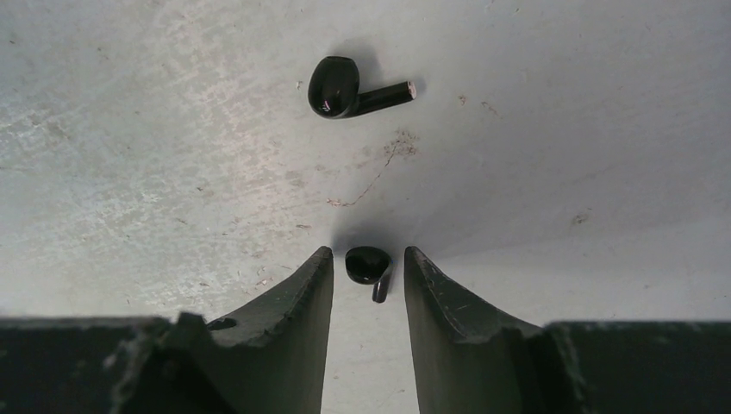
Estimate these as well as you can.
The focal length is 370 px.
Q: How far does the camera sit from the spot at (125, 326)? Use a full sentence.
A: The spot at (125, 326) has a depth from the camera of 3.5 centimeters.
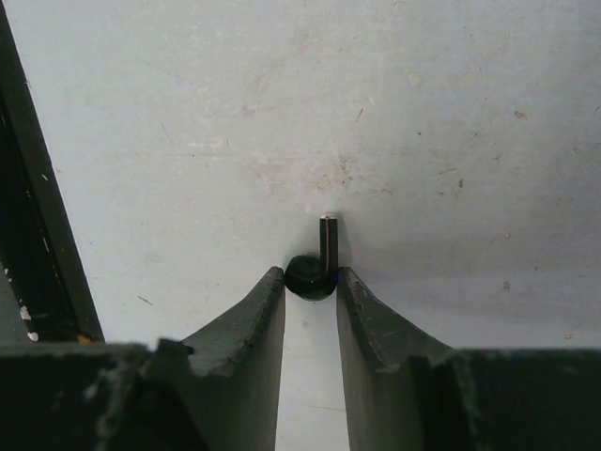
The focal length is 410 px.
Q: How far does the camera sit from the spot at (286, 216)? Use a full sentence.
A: The spot at (286, 216) has a depth from the camera of 14.4 centimeters.
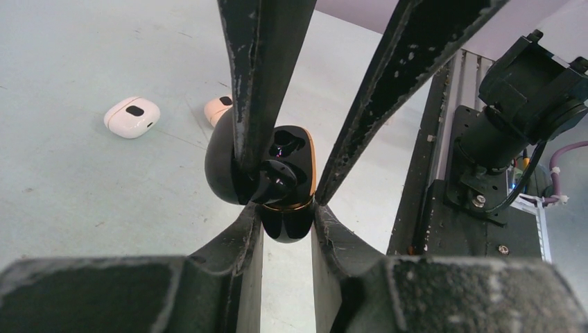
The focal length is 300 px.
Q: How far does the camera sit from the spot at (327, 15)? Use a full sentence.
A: The spot at (327, 15) has a depth from the camera of 59.7 centimeters.
